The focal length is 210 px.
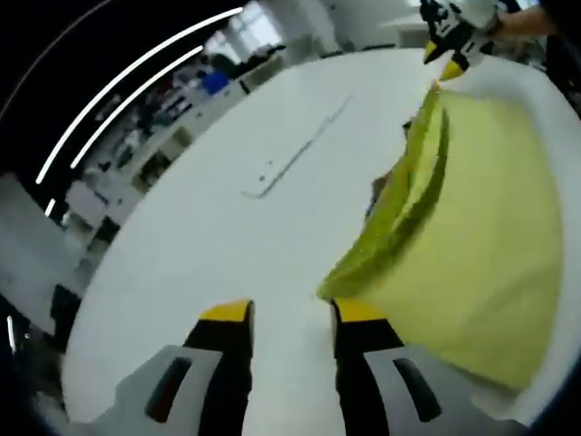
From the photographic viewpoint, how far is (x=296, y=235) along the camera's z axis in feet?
0.70

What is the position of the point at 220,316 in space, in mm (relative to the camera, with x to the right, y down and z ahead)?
(-33, 47, 88)

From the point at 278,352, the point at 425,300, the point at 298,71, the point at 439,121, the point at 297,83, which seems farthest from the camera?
the point at 298,71

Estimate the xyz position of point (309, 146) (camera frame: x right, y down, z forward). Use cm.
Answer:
(2.9, -11.0, 30.8)

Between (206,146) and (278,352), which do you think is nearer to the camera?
(278,352)

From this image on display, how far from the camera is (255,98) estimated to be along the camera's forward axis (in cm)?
70.4

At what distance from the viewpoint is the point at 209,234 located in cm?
29.0

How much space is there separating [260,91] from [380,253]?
0.85 m

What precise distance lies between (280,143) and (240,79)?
84.61 inches

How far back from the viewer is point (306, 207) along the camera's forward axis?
0.760 ft

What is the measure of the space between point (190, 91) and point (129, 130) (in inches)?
135.90

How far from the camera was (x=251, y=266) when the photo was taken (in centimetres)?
21.7

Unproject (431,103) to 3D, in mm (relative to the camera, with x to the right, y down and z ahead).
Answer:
(216, -174, 228)

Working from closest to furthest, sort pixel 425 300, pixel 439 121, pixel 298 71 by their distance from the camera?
pixel 425 300, pixel 439 121, pixel 298 71

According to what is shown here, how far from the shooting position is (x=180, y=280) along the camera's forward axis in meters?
0.26

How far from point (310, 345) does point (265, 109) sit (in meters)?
0.59

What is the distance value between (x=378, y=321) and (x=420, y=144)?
206mm

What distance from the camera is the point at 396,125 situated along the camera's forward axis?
0.24 metres

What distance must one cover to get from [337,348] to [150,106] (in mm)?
6122

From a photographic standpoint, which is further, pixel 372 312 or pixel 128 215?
pixel 128 215

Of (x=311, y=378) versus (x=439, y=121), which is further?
(x=439, y=121)

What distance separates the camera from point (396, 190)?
174 millimetres

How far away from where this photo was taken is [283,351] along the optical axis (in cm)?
14.5
